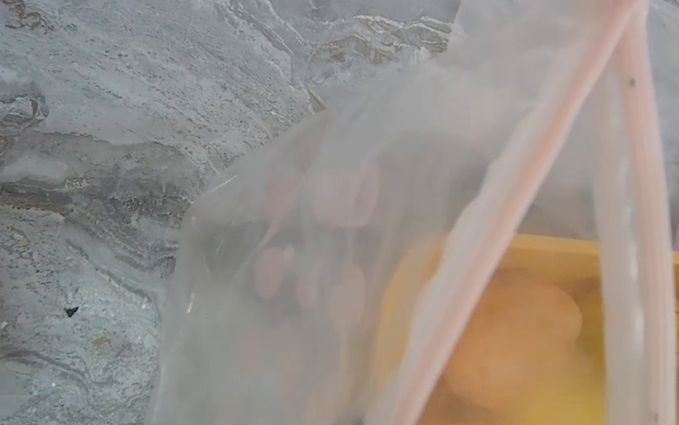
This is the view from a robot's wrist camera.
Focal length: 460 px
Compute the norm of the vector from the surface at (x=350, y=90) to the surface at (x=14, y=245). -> about 225 mm
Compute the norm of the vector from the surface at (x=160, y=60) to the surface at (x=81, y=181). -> about 89 mm
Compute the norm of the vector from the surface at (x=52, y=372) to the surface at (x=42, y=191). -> about 96 mm
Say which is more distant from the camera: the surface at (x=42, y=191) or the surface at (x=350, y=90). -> the surface at (x=350, y=90)
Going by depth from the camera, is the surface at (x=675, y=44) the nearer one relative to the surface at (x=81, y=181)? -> no
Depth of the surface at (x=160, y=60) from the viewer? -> about 308 mm
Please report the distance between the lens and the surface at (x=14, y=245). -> about 267 mm
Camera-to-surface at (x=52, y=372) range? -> about 258 mm
